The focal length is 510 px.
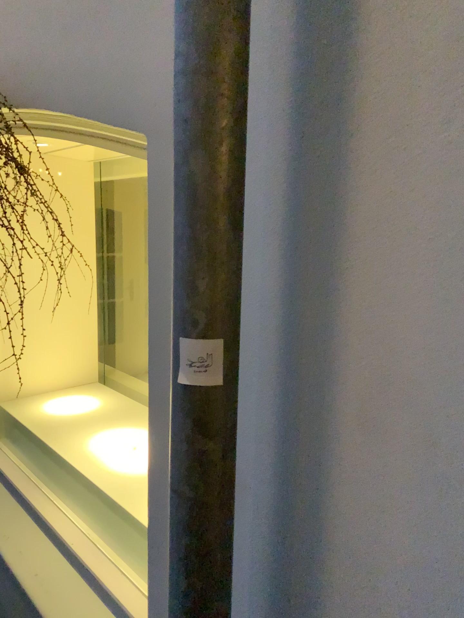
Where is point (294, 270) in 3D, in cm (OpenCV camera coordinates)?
(8, -4, 62)

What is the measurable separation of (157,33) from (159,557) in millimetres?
895

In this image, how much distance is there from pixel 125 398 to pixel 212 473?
72.1 inches

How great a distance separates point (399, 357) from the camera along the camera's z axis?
525mm

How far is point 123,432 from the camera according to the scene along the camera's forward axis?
1917mm

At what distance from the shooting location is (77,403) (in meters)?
2.19

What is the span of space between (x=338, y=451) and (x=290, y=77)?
0.44 meters

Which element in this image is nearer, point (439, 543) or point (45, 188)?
point (439, 543)

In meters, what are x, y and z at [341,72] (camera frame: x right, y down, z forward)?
(0.12, -0.25, 0.55)

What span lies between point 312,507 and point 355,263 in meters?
0.31

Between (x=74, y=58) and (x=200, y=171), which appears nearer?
(x=200, y=171)

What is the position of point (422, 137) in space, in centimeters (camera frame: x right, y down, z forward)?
(18, -16, 49)

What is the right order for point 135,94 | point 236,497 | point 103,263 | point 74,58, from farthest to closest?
point 103,263 → point 74,58 → point 135,94 → point 236,497

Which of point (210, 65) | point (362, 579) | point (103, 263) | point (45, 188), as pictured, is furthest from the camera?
point (103, 263)

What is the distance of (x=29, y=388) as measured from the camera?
2334mm

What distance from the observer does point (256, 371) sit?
27.0 inches

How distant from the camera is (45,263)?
3.87ft

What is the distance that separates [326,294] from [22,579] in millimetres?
1432

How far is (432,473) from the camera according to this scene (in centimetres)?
50

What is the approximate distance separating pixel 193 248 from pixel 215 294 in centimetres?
5

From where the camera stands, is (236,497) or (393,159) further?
(236,497)

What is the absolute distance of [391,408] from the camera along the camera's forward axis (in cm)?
54

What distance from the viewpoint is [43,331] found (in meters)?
2.20
